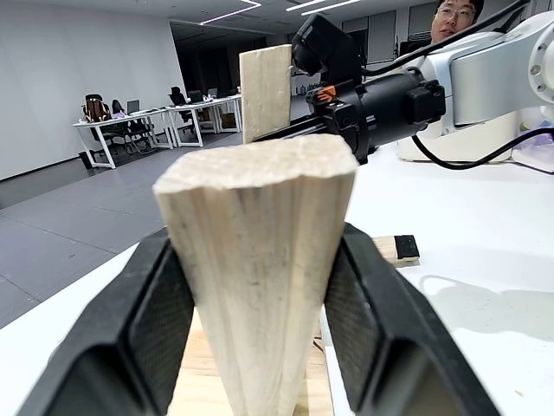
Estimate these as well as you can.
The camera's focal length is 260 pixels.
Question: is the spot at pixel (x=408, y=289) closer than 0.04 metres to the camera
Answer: Nope

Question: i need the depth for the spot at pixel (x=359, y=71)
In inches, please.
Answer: 8.2

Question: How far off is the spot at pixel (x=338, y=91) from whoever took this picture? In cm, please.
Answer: 20.2

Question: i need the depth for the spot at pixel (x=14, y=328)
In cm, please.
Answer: 32.1

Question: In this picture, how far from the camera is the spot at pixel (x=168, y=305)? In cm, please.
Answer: 6.6

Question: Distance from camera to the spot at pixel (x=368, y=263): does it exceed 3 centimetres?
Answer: Yep

